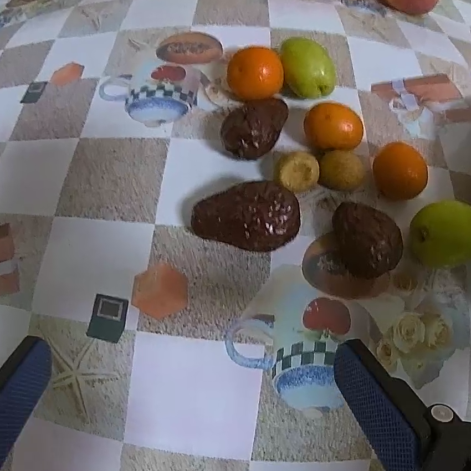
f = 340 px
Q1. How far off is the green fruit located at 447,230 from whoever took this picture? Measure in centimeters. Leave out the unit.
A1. 14.3

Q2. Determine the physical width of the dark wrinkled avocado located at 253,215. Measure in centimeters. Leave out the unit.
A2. 3.3

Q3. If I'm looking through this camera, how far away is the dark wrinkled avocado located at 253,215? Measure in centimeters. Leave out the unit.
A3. 16.2

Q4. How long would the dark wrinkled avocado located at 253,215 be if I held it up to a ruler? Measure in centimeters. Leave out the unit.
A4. 5.6

